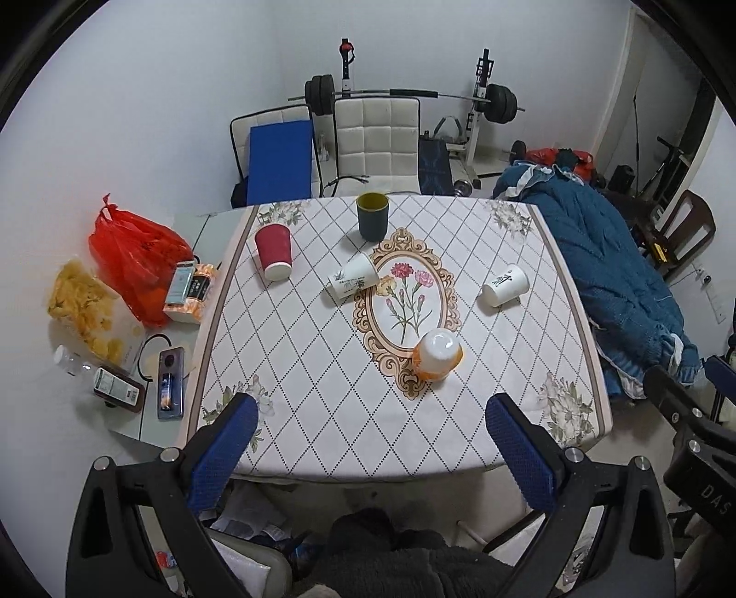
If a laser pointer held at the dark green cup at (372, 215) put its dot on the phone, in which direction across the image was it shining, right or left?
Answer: Left.
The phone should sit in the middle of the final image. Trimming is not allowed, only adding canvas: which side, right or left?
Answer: Left.
